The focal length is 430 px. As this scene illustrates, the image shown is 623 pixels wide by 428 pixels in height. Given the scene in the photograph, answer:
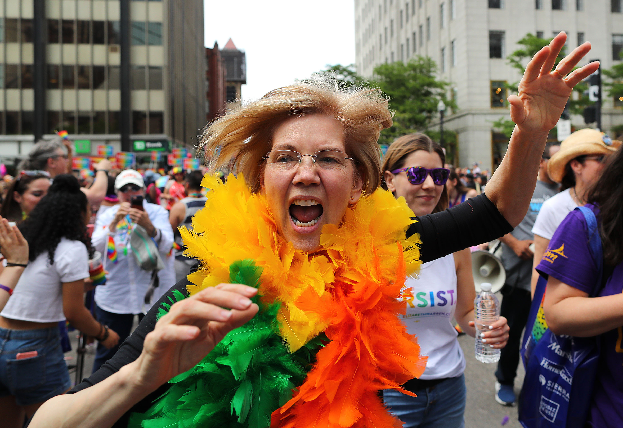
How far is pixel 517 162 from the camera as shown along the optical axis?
59.1 inches

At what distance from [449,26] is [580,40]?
29.1 feet

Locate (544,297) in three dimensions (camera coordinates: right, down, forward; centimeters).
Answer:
(109, 39, 201)

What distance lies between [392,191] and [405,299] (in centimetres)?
110

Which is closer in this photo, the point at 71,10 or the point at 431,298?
the point at 431,298

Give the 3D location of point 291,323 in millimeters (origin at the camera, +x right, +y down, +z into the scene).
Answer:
(-67, 370, 1458)

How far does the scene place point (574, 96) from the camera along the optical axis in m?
27.9

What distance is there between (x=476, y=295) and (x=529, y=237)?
1848 millimetres

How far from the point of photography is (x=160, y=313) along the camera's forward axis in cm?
134

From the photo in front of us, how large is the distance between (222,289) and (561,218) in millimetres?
2761

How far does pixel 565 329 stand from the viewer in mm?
1824

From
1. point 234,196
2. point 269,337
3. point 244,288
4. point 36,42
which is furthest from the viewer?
point 36,42

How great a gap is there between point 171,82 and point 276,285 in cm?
3053

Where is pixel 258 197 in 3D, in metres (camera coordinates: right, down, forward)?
(-0.22, -0.07, 1.78)

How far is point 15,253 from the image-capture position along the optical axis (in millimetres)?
2420

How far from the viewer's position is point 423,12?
35844mm

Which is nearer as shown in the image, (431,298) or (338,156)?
(338,156)

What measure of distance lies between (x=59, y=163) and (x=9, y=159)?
69.5 ft

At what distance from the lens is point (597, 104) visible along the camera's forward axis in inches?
441

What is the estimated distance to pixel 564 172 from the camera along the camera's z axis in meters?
3.24

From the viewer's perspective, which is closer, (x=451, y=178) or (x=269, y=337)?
(x=269, y=337)

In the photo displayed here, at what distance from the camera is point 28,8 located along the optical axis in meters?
27.3

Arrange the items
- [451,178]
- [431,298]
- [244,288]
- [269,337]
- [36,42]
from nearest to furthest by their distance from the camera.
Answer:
1. [244,288]
2. [269,337]
3. [431,298]
4. [451,178]
5. [36,42]
